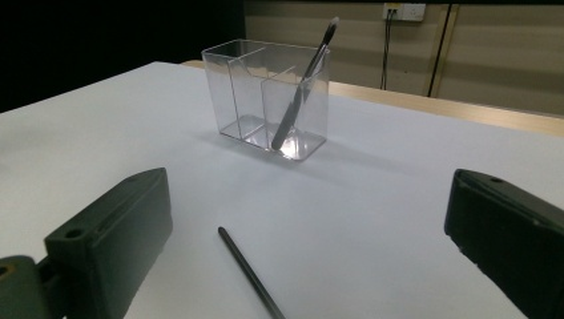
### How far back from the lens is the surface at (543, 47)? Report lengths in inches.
42.7 in.

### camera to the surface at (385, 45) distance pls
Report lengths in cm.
137.4 cm.

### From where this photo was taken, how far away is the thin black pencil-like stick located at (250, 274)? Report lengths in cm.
19.3 cm.

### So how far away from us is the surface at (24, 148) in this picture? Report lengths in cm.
36.2 cm.

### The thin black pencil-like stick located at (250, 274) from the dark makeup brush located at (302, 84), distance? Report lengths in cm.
16.0 cm.

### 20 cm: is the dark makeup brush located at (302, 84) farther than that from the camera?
Yes.

